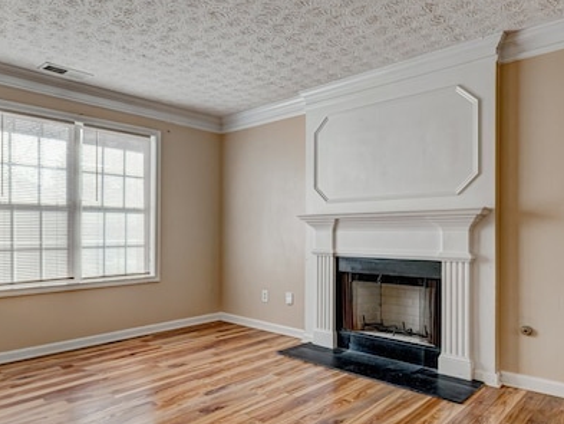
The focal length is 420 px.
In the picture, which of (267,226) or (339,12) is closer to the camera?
(339,12)

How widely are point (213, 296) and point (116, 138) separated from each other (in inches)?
85.5

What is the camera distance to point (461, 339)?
3243 millimetres

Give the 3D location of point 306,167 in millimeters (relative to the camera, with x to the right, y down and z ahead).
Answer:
(229, -439, 4334)

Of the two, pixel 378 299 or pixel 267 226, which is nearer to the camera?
pixel 378 299

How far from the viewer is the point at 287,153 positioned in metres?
4.64

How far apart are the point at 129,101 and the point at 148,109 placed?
23 centimetres

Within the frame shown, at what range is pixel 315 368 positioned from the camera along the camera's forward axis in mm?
3401

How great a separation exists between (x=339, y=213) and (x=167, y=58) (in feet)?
6.57

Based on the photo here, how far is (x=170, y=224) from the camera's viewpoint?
15.5 ft

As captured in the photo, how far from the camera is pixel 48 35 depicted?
2.95 metres

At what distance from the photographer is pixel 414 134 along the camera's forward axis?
3637 millimetres

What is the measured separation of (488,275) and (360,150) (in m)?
1.50

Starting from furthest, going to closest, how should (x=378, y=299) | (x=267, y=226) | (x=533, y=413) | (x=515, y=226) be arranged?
(x=267, y=226)
(x=378, y=299)
(x=515, y=226)
(x=533, y=413)

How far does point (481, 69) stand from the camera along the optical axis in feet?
10.9

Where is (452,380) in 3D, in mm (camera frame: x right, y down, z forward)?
(1262, 1261, 3166)

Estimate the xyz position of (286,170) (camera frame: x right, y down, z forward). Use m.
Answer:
(0.03, -0.44, 4.64)

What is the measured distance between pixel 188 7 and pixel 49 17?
929mm

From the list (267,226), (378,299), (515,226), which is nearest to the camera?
(515,226)

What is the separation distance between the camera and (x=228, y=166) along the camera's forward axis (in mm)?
5218

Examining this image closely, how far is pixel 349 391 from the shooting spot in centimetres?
292

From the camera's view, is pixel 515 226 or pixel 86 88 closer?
pixel 515 226

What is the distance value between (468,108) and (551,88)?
0.51 meters
